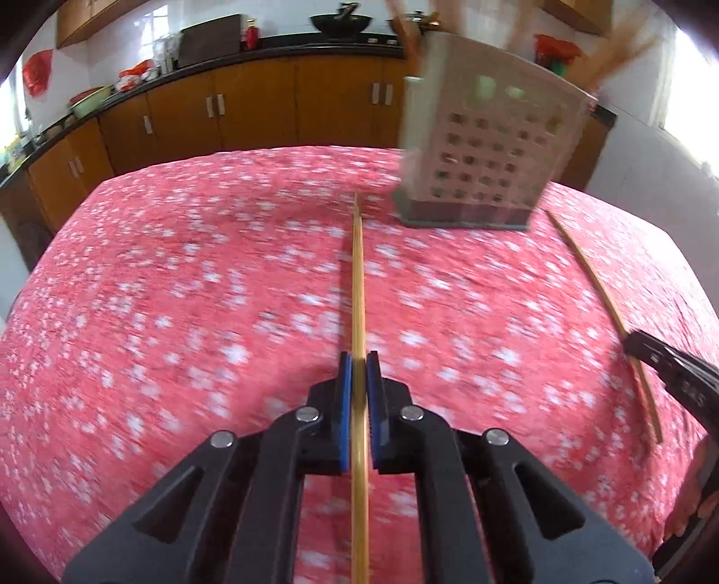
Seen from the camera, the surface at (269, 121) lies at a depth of 1.046 meters.
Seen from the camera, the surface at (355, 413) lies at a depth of 0.113 meters.
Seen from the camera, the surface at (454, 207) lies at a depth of 0.195 meters.
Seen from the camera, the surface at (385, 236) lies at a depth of 0.195 meters.
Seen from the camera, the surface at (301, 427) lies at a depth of 0.071 meters.
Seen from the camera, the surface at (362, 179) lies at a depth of 0.245 meters.
